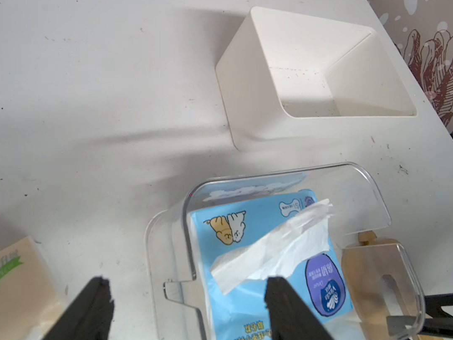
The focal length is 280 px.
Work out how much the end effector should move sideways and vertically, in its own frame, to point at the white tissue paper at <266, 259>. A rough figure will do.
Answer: Right: 51 mm and down: 70 mm.
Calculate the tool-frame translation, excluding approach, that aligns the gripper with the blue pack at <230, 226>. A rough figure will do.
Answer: Right: 32 mm and down: 79 mm.
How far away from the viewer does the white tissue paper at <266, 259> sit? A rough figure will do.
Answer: 188 mm.
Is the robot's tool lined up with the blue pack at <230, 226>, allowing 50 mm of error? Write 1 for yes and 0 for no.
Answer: 0
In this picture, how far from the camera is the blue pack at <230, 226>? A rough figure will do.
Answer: 225 mm.
